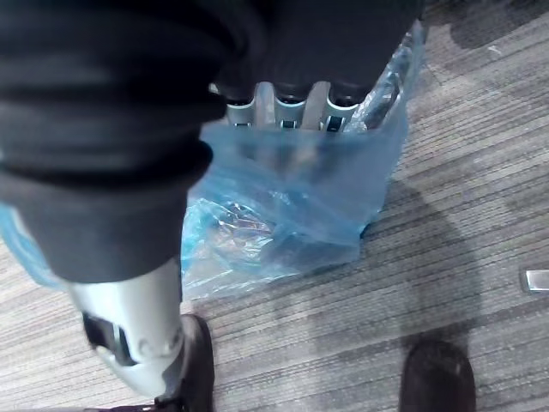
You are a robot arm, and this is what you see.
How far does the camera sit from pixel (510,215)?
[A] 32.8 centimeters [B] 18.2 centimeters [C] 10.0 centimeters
A

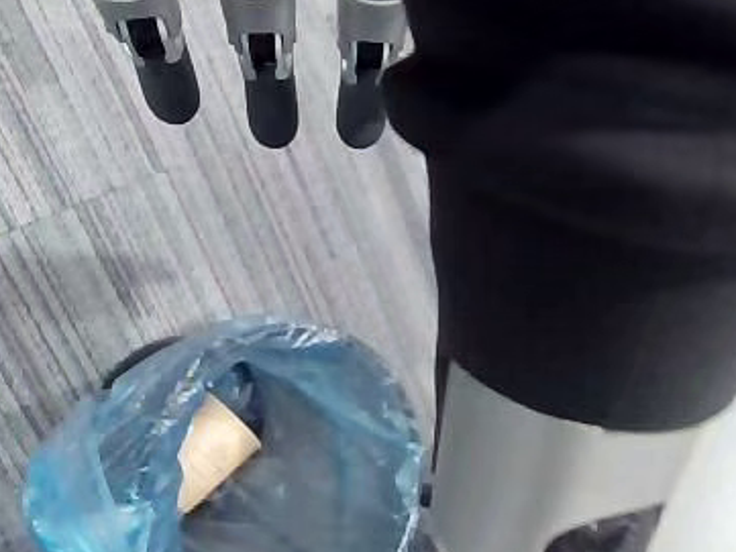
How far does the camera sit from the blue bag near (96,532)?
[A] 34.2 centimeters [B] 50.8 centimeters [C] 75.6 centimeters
A

